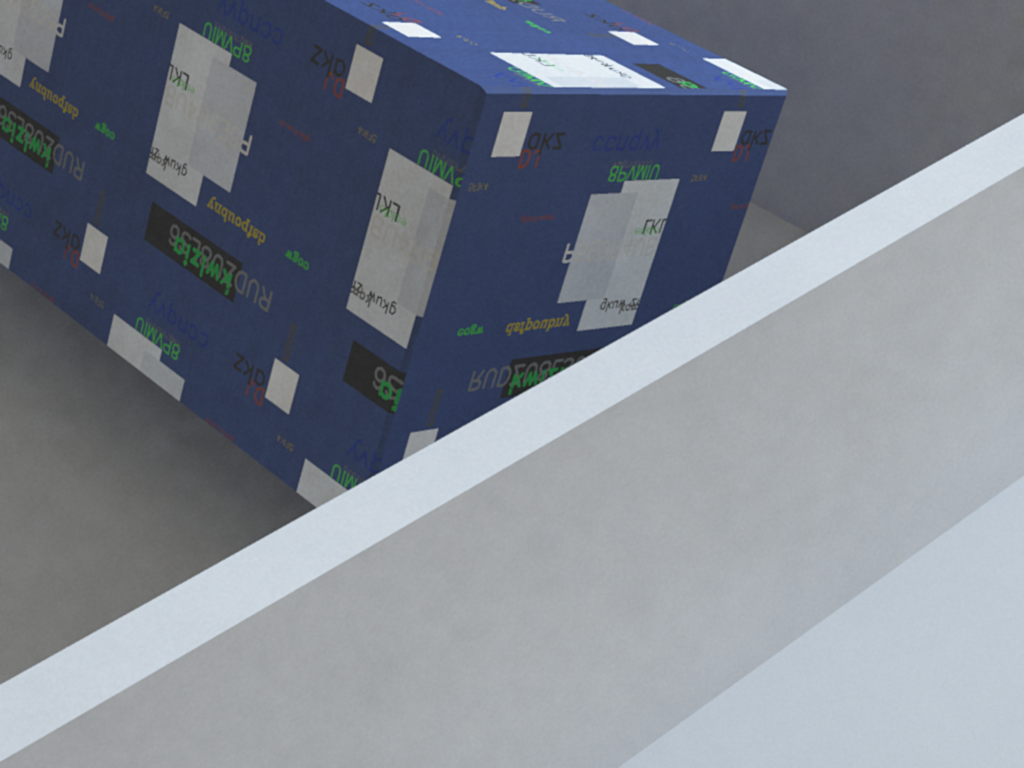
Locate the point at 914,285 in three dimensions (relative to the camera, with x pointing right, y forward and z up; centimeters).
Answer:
(6.2, 31.9, 1.5)

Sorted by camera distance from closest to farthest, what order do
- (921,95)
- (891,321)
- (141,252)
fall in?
(891,321), (141,252), (921,95)

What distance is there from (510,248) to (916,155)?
4.96 inches

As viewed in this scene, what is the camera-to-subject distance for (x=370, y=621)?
0.851ft

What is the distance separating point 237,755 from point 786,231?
0.734 feet

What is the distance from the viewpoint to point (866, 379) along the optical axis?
0.32 m

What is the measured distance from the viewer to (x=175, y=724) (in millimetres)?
242

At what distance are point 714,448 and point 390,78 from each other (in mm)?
72

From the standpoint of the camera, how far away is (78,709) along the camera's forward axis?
0.23 m

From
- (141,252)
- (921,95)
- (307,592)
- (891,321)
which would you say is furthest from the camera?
(921,95)

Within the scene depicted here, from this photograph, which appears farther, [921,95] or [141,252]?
[921,95]

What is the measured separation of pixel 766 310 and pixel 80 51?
0.14 meters

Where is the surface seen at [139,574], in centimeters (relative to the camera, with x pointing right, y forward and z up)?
(-6.3, 35.3, -3.2)

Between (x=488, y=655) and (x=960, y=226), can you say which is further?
(x=960, y=226)

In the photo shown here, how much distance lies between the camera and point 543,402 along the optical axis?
0.28 m

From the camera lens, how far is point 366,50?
0.31m

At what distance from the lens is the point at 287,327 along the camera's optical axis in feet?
1.08

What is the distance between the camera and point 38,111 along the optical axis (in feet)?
1.21

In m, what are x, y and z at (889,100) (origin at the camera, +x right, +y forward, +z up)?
(0.074, 0.409, 0.056)

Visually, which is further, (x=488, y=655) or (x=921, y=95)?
(x=921, y=95)

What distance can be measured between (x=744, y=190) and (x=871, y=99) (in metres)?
0.07

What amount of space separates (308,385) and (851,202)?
0.15 m

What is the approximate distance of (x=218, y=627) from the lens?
241 millimetres
